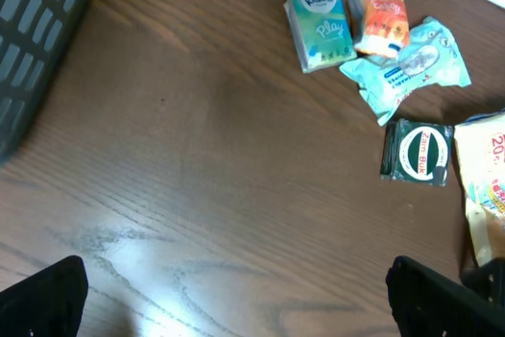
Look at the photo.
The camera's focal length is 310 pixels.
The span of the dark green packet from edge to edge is 6.5 cm.
